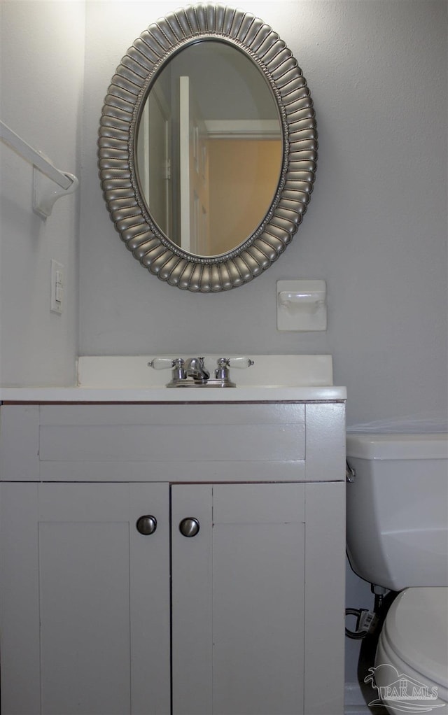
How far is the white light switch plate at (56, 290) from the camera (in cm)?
145.0
